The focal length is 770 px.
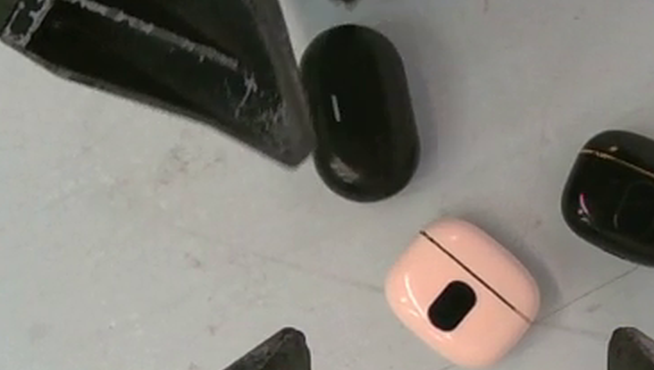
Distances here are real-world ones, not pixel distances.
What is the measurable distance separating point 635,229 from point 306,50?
0.451 ft

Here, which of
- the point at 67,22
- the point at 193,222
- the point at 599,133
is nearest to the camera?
the point at 67,22

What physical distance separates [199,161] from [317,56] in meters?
0.063

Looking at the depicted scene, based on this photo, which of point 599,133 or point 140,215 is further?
point 140,215

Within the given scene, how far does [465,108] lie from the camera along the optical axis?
0.302 metres

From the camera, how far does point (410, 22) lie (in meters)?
0.310

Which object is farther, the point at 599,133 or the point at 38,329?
the point at 38,329

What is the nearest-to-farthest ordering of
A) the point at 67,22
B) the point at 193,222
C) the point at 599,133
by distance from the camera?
the point at 67,22 → the point at 599,133 → the point at 193,222

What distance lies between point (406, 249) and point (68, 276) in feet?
0.430

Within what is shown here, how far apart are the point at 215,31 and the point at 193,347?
142 millimetres

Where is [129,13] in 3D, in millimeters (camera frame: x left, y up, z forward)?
(46, 40, 198)

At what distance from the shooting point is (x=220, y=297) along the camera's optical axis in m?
0.303

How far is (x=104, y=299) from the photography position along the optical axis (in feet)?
1.015

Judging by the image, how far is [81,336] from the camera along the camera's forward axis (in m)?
0.308

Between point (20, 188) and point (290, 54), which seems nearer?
point (290, 54)

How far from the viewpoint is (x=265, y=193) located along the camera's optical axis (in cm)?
30.7

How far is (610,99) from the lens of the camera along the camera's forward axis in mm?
294

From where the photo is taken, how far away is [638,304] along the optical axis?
0.280 metres

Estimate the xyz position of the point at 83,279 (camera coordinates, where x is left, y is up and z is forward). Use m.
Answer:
(0.091, -0.037, 0.312)

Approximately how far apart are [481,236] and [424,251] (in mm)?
22

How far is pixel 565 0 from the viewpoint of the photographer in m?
0.303

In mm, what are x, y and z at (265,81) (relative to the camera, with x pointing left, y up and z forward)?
(15, 27, 211)

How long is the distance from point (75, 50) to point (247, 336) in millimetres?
134
